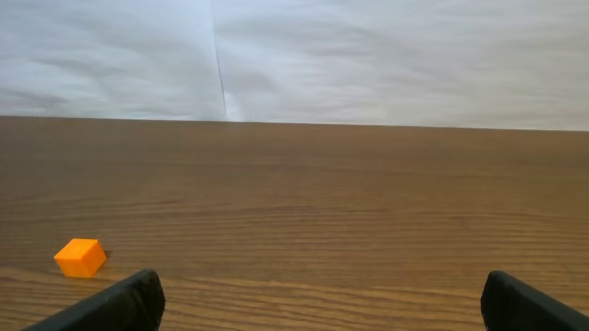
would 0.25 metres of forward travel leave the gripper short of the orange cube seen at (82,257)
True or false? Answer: false
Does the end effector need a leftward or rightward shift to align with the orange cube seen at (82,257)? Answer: left
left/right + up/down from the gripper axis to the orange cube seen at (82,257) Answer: left: 0.227 metres and down: 0.131 metres
